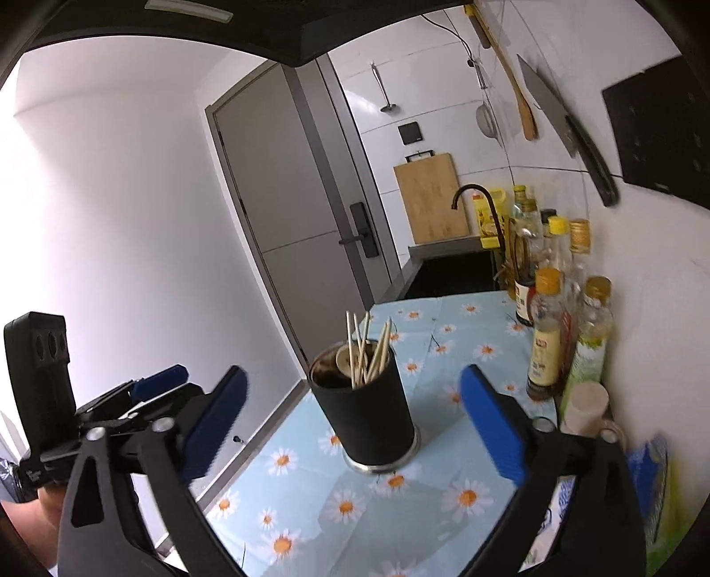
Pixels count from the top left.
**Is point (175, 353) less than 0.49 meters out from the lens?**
no

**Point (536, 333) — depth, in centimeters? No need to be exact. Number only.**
30

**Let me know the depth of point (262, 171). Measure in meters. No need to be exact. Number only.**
1.40

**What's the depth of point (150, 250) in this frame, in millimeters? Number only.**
1129

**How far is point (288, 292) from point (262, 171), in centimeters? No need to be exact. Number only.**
78

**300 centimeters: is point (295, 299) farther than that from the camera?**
no

